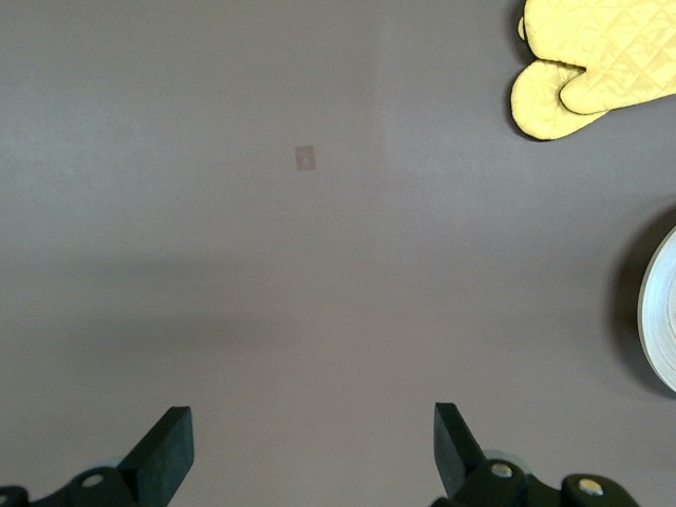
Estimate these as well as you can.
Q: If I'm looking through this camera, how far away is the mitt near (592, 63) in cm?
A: From the viewpoint of this photo, the mitt near (592, 63) is 49.2 centimeters away.
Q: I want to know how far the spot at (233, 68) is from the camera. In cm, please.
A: The distance from the camera to the spot at (233, 68) is 50.0 centimeters.
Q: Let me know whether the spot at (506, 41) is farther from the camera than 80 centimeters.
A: nope
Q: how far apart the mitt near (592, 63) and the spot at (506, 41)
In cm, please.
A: The segment joining the mitt near (592, 63) and the spot at (506, 41) has a length of 10.5 centimeters.
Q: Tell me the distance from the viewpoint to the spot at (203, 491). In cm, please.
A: From the lens, the spot at (203, 491) is about 57.5 centimeters away.
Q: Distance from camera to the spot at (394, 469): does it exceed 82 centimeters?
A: nope
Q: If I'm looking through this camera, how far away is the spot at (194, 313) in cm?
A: The spot at (194, 313) lies at roughly 54.0 centimeters from the camera.
